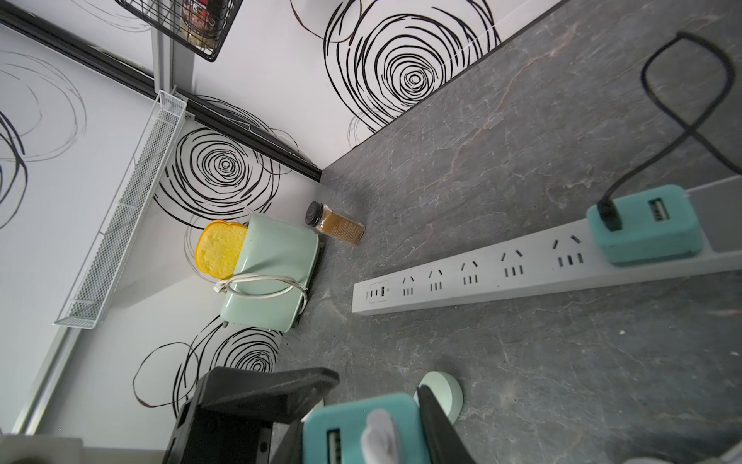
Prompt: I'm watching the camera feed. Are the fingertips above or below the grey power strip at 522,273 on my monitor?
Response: below

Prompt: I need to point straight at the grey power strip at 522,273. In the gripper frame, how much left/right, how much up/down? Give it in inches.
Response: right 5.5 in, down 1.9 in

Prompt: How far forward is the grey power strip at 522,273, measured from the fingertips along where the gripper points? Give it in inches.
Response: 5.2 in

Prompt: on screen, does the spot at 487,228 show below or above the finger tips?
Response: above

